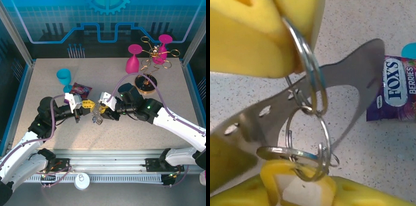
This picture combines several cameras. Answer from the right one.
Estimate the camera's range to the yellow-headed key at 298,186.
about 8 cm
